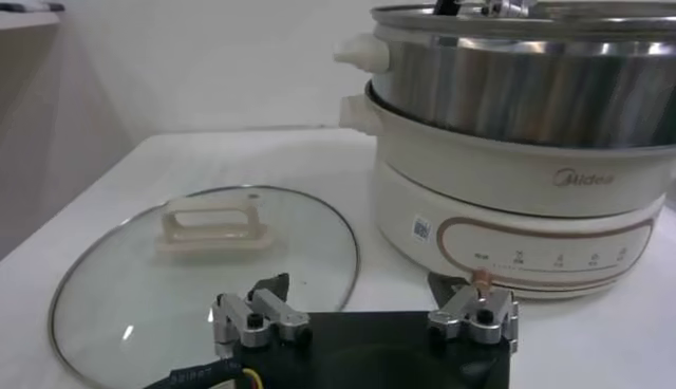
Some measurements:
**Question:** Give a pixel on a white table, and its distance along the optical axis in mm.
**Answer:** x=158, y=159, 572 mm

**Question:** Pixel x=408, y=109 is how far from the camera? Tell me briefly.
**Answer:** About 278 mm from the camera.

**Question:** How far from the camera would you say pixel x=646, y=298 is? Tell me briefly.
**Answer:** Looks like 307 mm.

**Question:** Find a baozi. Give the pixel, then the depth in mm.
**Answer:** I can't tell, because I don't see any baozi.

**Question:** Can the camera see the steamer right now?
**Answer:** Yes

